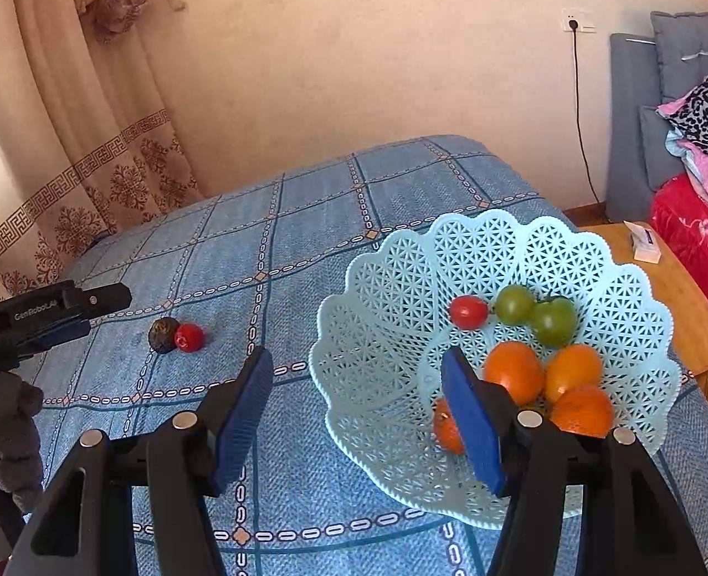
Is it pixel x=362, y=110 or the basket at pixel x=369, y=364 that's closer to the camera?
That's the basket at pixel x=369, y=364.
what is distance of pixel x=410, y=91 to the camera
Round it.
It's 99 cm away.
I'm wondering how far pixel x=487, y=217 is from the basket at pixel x=369, y=364. Round it.
About 14 cm apart.
Depth of pixel x=567, y=399 from the viewer? Round it.
Depth: 14 cm.
For pixel x=488, y=129 and pixel x=534, y=237, whose distance to the camera is larger?
Pixel x=488, y=129 is farther.
What's the depth to pixel x=216, y=232? Round it.
46 cm or so.
What's the depth of pixel x=487, y=217 in this frame? Round it.
Around 24 cm.
For the log: distance between pixel x=216, y=232 and pixel x=534, y=237? Round it.
approx 41 cm
